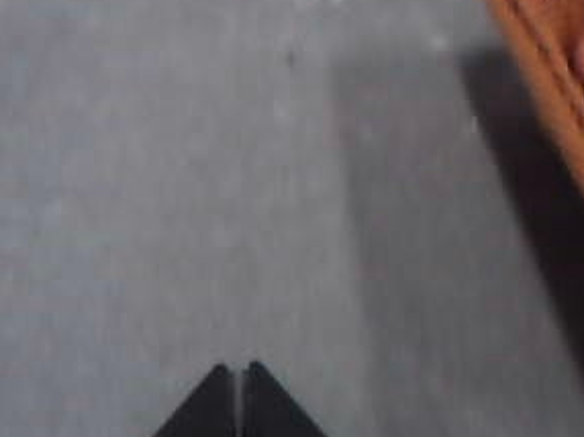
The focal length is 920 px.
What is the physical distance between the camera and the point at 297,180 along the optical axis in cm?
37.4

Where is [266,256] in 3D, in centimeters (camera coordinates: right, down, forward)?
(-0.9, 1.4, 33.6)

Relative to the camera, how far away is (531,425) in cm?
27.2

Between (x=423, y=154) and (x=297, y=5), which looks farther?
(x=297, y=5)

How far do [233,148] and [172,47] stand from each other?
0.107 m

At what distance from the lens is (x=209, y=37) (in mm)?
484

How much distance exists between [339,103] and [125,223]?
0.124 m

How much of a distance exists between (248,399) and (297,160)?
0.275 metres

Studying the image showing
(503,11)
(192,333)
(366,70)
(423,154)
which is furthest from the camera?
(366,70)

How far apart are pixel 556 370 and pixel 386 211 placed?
9.4 cm

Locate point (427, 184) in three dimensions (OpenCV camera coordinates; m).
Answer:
(0.054, -0.013, 0.370)

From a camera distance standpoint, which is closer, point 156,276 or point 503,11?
point 156,276

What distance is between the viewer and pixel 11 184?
0.374 m

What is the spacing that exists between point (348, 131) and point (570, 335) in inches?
5.58

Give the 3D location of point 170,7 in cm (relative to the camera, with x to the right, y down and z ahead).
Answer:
(-6.9, -12.0, 51.9)

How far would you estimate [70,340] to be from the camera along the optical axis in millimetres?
301

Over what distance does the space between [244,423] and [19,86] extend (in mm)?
367

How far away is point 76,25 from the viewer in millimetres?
500

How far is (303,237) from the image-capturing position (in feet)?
1.126

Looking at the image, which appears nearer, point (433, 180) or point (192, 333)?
point (192, 333)

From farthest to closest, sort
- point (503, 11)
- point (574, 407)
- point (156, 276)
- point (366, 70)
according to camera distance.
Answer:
point (366, 70) → point (503, 11) → point (156, 276) → point (574, 407)

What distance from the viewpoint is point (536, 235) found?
34.1cm

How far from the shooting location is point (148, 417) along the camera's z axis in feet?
0.903
